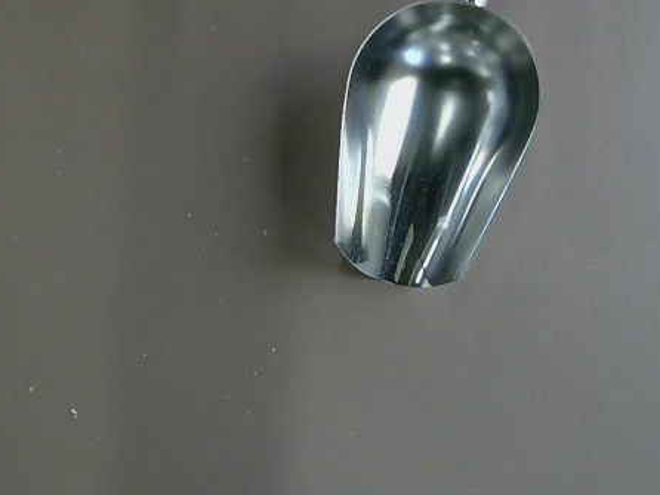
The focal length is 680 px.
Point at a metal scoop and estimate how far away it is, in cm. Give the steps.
Pixel: (441, 97)
Edges: (357, 54), (537, 81)
Span in the image = sqrt((537 - 357)^2 + (81 - 54)^2) = 182 px
Physical span ≈ 9.1 cm
Depth = focal length * physical span / span in the image = 680 * 9.1 / 182 = 34.0 cm
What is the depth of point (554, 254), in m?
0.37
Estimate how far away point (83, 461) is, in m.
0.37
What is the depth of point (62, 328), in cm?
37.6
